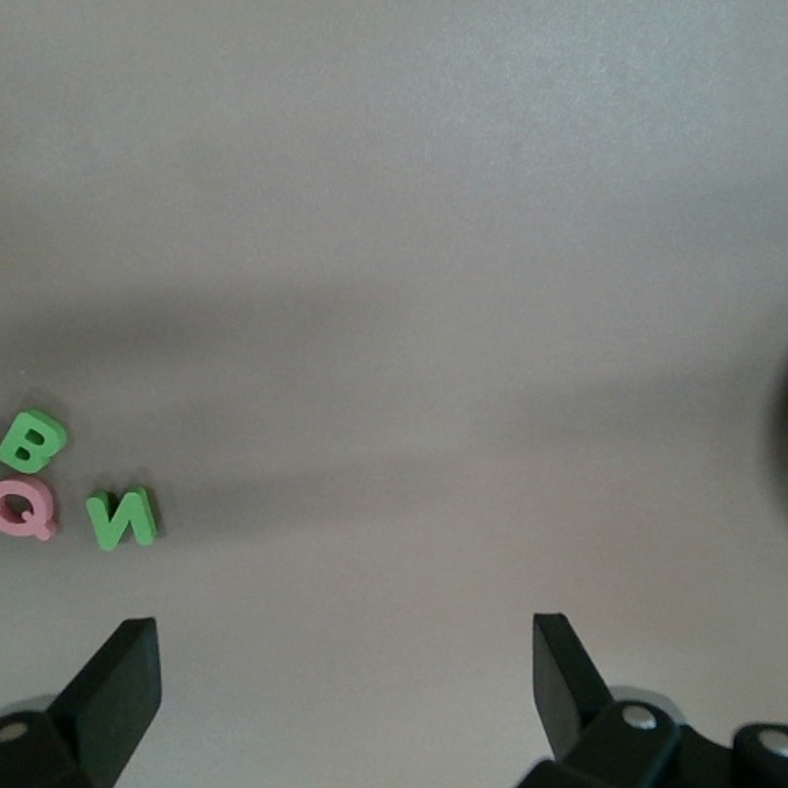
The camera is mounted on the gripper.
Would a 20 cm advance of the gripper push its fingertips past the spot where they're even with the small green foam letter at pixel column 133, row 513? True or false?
true
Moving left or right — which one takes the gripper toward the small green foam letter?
left
